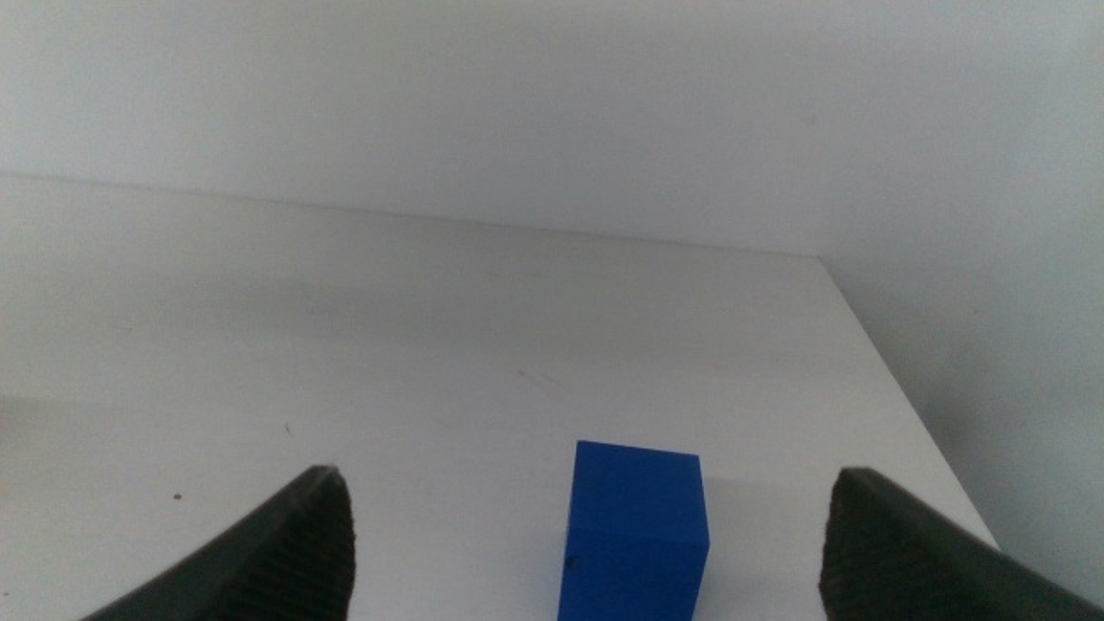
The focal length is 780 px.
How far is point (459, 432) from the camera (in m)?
0.390
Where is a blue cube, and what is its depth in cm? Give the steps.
Position in the image: (637, 525)
Opposite edges: (568, 530), (707, 545)
Apparent size = sqrt((707 - 568)^2 + (545 - 530)^2) = 140 px
True size ≈ 4.7 cm
Distance from the camera = focal length * true size / apparent size = 780 * 4.7 / 140 = 26.2 cm
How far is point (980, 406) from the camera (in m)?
0.636
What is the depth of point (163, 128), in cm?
63.2
